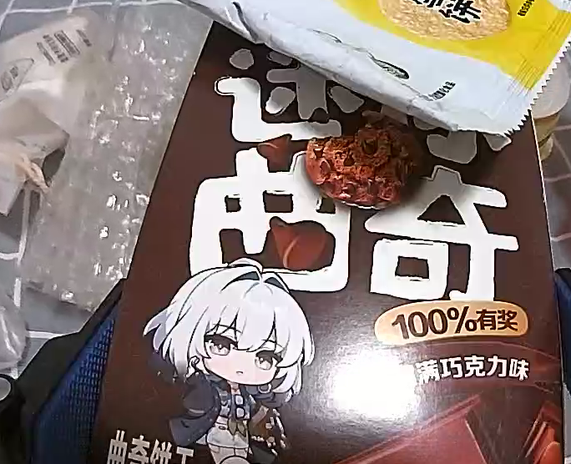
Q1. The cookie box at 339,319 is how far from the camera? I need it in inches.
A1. Estimated at 3.8 inches.

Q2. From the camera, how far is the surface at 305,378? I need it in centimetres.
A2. Close to 9.2 centimetres.

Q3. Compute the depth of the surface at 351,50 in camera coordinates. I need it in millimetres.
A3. Somewhere near 113 millimetres.

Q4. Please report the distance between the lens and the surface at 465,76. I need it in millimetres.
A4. Roughly 112 millimetres from the viewpoint.

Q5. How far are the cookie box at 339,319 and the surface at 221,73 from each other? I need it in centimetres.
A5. My estimate is 6.8 centimetres.

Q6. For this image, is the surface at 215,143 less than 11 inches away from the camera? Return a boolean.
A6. true

